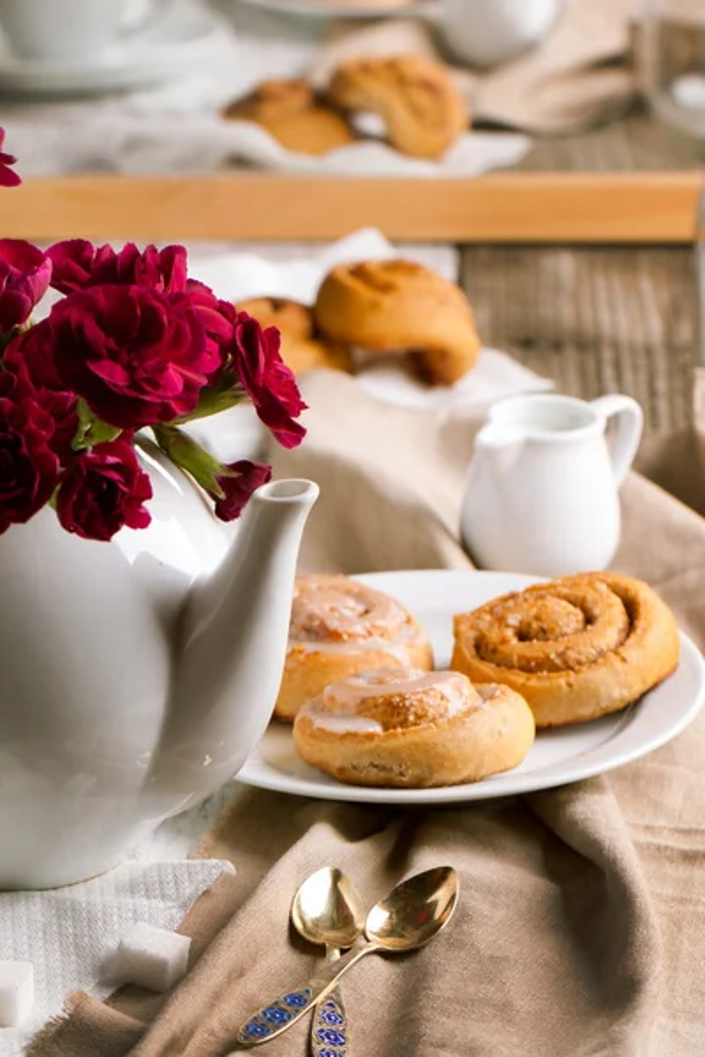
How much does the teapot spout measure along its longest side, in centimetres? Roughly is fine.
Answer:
11
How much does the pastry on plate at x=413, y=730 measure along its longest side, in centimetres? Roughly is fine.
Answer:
8
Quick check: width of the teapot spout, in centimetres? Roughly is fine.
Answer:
3
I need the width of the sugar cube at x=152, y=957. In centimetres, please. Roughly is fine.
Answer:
2
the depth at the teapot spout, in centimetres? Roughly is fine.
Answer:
80
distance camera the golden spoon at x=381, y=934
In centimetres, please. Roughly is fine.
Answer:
82
